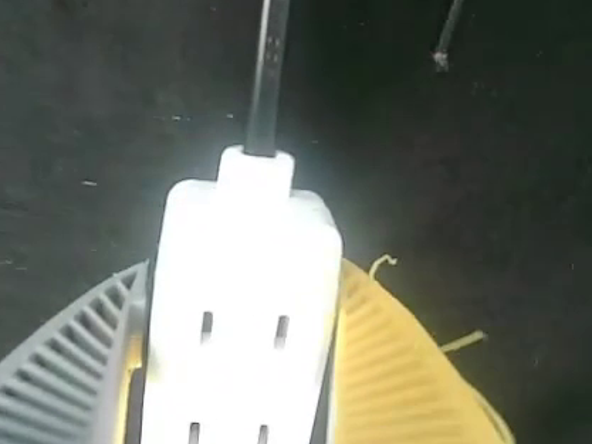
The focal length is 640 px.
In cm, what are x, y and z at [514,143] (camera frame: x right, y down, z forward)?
(5.6, -2.0, 17.3)

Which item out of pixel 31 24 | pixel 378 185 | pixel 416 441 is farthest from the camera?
pixel 378 185

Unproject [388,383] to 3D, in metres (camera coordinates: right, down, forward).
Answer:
(0.014, 0.024, 0.101)

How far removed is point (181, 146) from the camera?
0.161 meters

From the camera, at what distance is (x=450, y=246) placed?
186mm

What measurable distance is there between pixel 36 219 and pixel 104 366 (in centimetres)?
8.2

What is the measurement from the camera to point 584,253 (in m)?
0.191

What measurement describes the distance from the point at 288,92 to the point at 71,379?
0.296ft

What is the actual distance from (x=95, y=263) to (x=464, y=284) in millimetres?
105

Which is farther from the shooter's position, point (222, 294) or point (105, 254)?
point (105, 254)

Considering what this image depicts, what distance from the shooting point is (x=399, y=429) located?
9.2cm

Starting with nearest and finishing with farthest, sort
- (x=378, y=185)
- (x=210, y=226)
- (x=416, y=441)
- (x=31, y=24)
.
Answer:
(x=416, y=441) → (x=210, y=226) → (x=31, y=24) → (x=378, y=185)

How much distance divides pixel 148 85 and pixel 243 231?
0.192ft

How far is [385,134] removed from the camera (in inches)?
6.57

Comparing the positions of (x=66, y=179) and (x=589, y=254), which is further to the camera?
(x=589, y=254)

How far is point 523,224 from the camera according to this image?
0.185m

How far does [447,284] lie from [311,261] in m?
0.087

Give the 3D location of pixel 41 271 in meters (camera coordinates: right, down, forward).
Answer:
(-0.070, 0.014, 0.174)

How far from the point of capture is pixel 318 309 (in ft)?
0.394

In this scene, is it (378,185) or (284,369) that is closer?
(284,369)

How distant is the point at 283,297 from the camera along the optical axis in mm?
118

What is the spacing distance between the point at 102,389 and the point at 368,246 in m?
0.102

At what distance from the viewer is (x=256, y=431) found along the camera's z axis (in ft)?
0.429
